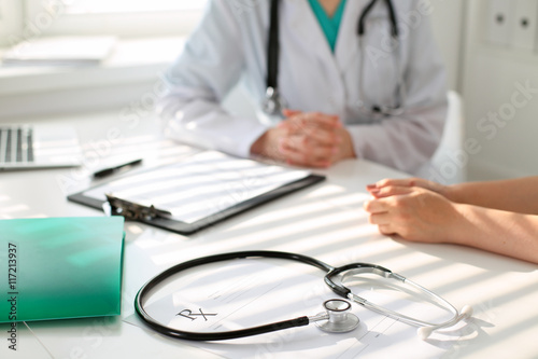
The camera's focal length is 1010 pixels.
The range from the camera to the clipboard at pixel (195, 190) is 4.7 feet.
Measured from the camera, the black clipboard clip at pixel (133, 209) is 4.4 feet away.
From the black clipboard clip at pixel (133, 209) to the pen at pixel (116, 168) it is 0.6 feet.
Taking depth into account, the stethoscope chest piece at pixel (338, 317) and the clipboard at pixel (195, 190) are 1.3 feet apart.
Looking through the camera, the stethoscope chest piece at pixel (338, 317) is about 3.6 feet away.
The pen at pixel (116, 168) lies at roughly 5.0 feet from the camera.
The depth of the point at (23, 63) exceeds that of the point at (192, 116) by 0.9 feet.
